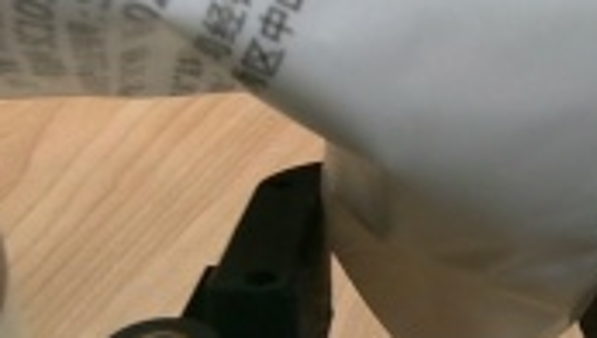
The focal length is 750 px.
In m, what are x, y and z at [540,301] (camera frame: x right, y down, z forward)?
(0.026, 0.014, 0.077)

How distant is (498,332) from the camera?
0.265ft

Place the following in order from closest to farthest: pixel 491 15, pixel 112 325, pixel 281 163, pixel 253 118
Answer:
pixel 491 15
pixel 112 325
pixel 281 163
pixel 253 118

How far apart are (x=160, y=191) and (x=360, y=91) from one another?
0.202m

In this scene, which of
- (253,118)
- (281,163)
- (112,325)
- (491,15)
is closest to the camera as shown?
(491,15)

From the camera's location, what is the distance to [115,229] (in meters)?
0.238

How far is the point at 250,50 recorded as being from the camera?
58 millimetres

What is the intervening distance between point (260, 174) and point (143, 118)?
0.058 m

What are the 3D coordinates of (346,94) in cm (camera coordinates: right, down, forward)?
(0.4, -0.6, 6.0)

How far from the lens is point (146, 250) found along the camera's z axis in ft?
0.756

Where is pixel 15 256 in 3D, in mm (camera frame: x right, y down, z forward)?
(-82, 26, 228)

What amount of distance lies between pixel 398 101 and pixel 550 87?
0.012 m

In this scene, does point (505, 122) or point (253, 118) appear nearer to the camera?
point (505, 122)

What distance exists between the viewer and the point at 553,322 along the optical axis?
0.262ft

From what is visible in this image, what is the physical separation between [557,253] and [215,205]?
0.612 ft

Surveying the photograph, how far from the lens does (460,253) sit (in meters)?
0.073

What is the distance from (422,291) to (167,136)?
0.702ft

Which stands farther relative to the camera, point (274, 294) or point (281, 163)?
point (281, 163)

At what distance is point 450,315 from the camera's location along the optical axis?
80mm

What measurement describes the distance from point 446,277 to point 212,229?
167 mm

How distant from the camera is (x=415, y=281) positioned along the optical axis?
0.079 m

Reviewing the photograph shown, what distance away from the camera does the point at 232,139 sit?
0.283 meters
